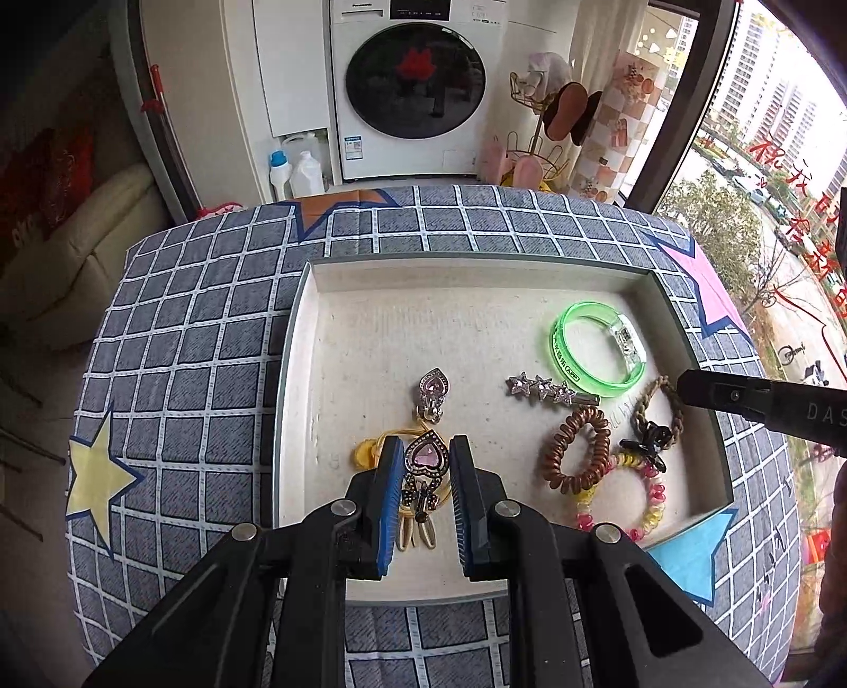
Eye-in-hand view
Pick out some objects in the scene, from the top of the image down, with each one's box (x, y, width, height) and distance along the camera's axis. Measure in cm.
white plastic bottle: [291, 150, 34, 47]; 99.1 cm
white plastic bottle: [270, 150, 22, 51]; 95.7 cm
white shallow tray: [274, 254, 458, 349]; 22.1 cm
green plastic bracelet: [551, 301, 96, 96]; 22.3 cm
silver star hair clip: [507, 372, 93, 34]; 19.9 cm
brown braided bracelet: [632, 375, 51, 75]; 19.4 cm
brown braided bracelet: [542, 406, 69, 88]; 16.6 cm
gold hoop jewelry: [352, 418, 99, 133]; 17.7 cm
black hair claw clip: [619, 421, 54, 52]; 17.3 cm

